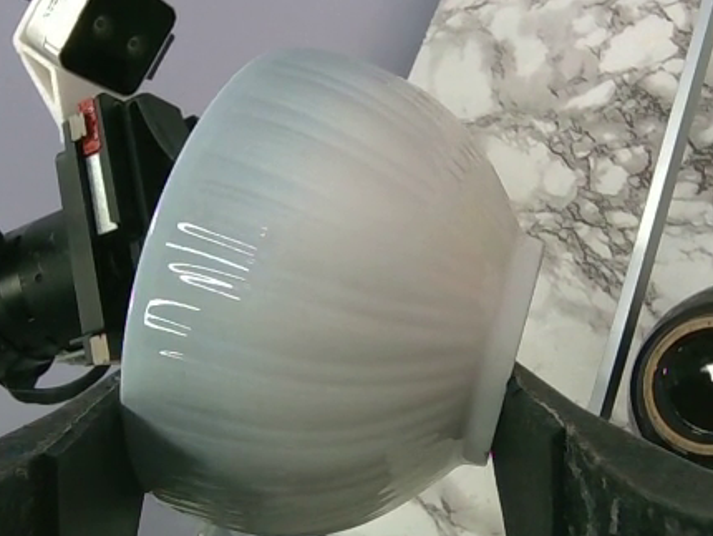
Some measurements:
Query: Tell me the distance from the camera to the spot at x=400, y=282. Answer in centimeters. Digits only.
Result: 11.4
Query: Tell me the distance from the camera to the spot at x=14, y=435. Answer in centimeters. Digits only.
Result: 9.8
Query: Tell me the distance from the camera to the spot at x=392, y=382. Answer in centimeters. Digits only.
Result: 11.4
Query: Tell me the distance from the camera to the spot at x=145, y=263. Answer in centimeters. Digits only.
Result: 11.1
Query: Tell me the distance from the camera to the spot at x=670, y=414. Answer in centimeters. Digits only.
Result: 25.1
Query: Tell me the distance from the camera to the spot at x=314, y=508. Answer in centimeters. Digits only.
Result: 11.8
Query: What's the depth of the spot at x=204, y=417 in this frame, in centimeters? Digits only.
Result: 10.9
